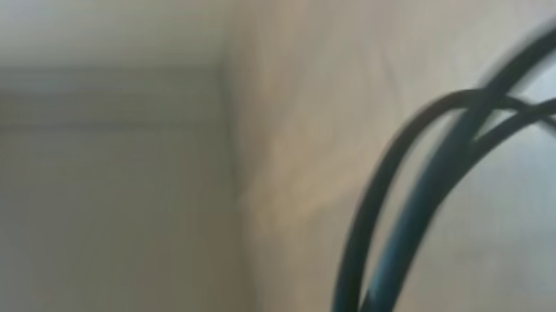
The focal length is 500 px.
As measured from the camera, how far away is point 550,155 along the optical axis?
8.21 inches

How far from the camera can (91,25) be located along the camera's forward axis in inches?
32.81

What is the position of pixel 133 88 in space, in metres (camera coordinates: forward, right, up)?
(0.980, -0.262, 0.124)

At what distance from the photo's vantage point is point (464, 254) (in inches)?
10.94

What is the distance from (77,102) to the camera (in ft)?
3.141

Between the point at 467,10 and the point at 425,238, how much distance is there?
0.482 ft

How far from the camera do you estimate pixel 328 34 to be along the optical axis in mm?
452

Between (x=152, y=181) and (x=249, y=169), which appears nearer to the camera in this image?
(x=249, y=169)

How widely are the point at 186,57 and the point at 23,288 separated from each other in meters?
0.475

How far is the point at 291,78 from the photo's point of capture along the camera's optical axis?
1.874 feet

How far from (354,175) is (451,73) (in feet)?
0.535

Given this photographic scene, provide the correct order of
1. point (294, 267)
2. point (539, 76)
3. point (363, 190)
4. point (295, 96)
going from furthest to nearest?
point (294, 267) → point (295, 96) → point (363, 190) → point (539, 76)

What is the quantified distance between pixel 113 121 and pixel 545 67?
0.858 meters

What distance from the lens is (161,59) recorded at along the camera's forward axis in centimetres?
96.1

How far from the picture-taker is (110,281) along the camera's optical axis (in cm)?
89.3

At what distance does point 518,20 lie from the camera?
8.72 inches

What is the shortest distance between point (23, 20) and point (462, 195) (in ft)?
2.430

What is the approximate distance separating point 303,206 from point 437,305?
0.274 meters

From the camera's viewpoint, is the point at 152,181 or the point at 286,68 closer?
the point at 286,68

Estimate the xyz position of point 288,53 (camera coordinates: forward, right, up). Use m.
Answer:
(0.569, 0.014, 0.115)

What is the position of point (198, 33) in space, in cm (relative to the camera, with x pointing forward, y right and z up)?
(89.8, -13.3, 21.2)

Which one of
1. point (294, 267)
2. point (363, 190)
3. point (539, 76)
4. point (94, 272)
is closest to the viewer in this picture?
point (539, 76)

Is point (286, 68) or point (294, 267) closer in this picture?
point (286, 68)
